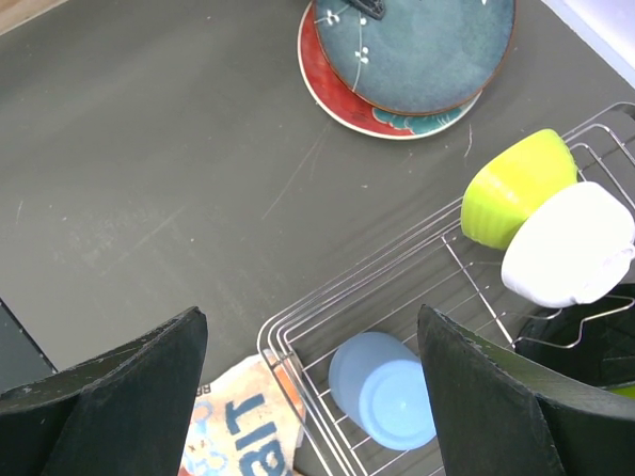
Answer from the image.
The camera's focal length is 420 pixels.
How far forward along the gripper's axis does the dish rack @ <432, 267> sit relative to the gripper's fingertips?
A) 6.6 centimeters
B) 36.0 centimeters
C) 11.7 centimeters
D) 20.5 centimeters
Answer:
D) 20.5 centimeters
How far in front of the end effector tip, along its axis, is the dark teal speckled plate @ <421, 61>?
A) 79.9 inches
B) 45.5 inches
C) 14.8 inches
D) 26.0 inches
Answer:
C) 14.8 inches
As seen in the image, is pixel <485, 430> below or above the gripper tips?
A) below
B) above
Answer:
A) below
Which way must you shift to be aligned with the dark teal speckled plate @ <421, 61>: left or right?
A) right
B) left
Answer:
A) right
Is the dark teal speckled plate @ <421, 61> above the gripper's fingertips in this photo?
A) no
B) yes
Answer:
B) yes
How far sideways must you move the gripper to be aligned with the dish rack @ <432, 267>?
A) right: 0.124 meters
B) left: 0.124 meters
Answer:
A) right: 0.124 meters
